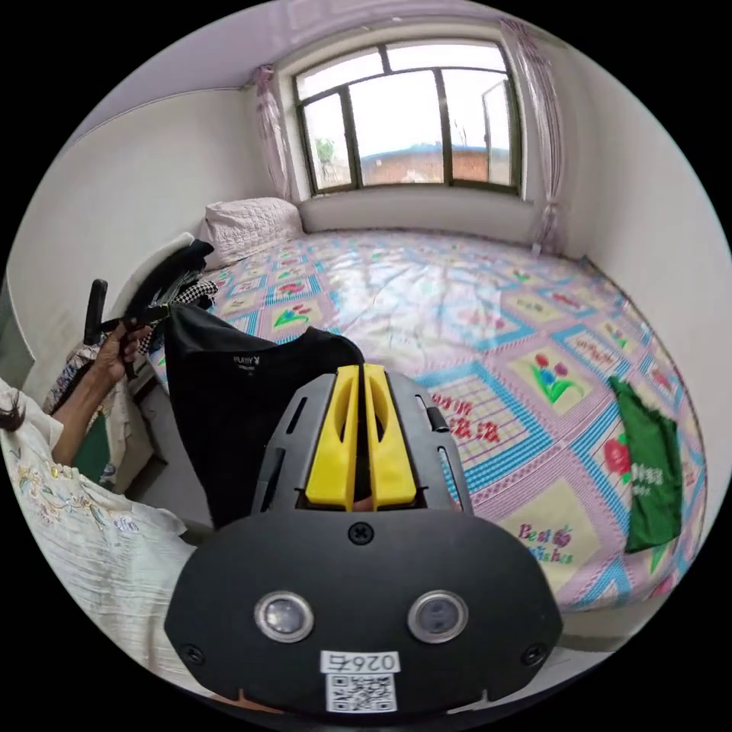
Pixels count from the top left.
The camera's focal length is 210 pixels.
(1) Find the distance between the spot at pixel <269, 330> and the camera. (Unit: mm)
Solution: about 686 millimetres
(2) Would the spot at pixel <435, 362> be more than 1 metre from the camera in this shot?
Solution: no
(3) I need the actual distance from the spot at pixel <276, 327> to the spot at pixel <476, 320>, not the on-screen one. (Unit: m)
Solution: about 0.658 metres
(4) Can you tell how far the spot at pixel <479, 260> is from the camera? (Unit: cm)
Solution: about 102.9 centimetres
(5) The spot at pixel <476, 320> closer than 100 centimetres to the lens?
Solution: yes
